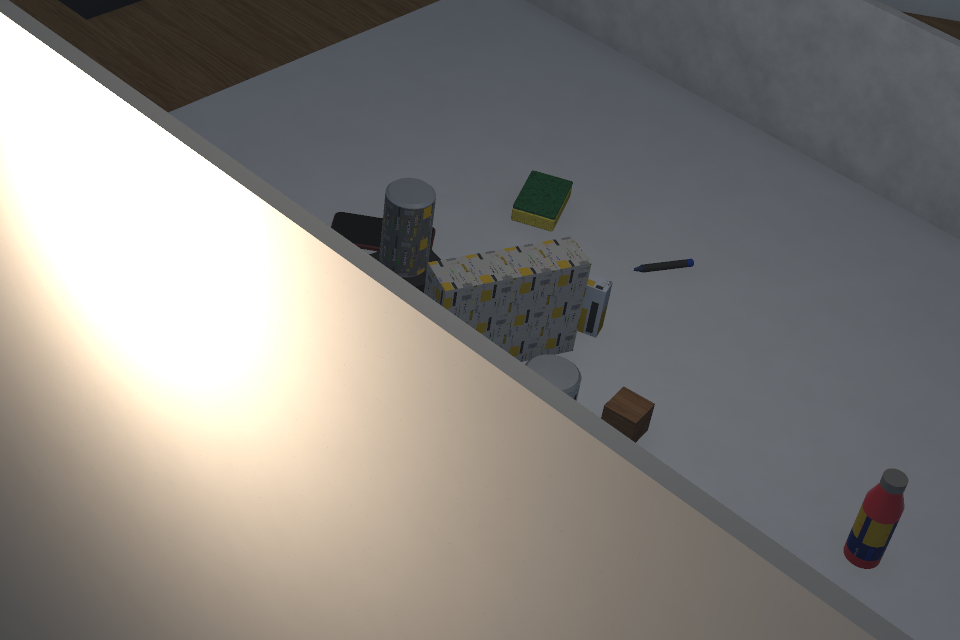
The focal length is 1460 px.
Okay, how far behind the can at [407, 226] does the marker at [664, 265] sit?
1ft
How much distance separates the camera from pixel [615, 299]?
7ft
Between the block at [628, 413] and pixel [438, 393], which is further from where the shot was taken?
the block at [628, 413]
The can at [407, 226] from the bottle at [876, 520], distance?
2ft
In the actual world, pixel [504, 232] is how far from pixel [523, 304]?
1ft
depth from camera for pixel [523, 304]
6ft
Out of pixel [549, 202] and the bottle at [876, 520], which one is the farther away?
pixel [549, 202]
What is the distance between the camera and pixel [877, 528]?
6ft
